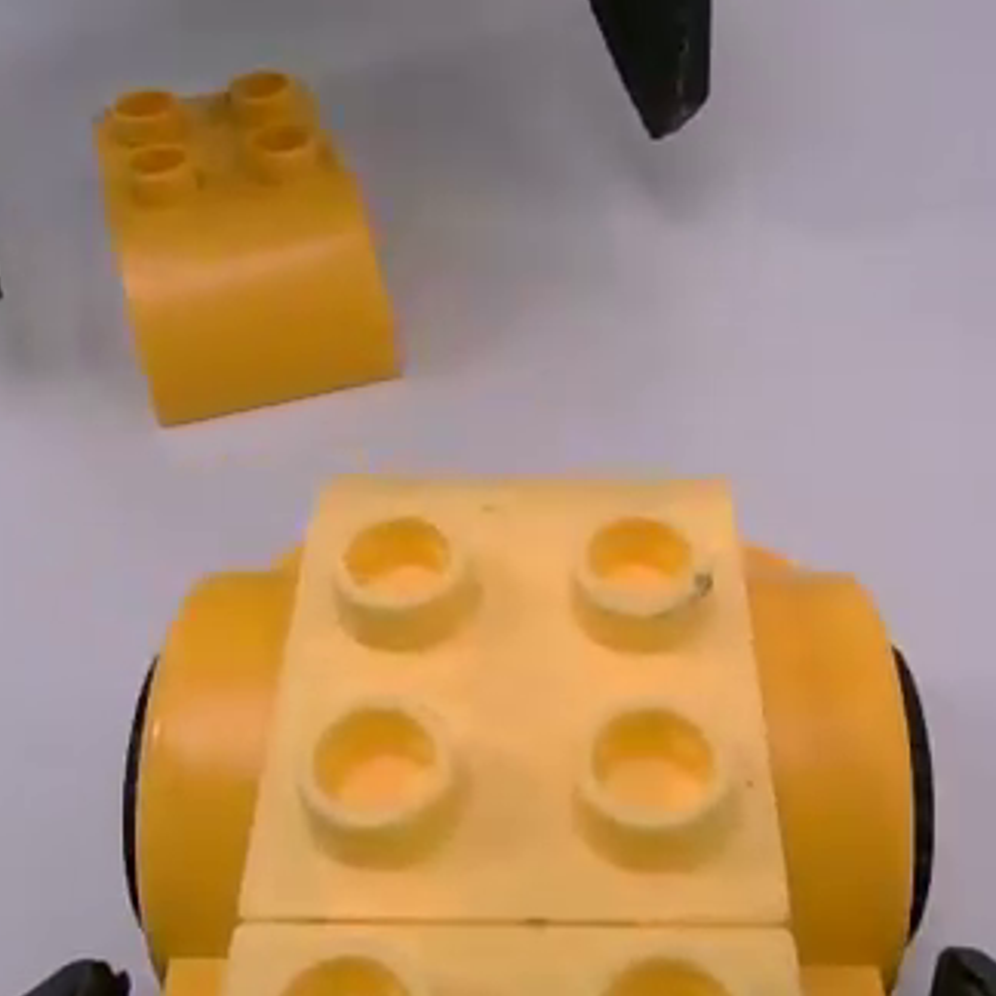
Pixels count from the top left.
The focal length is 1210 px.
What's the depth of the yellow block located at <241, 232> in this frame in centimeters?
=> about 15.2 cm
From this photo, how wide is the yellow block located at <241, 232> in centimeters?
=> about 3.1 cm
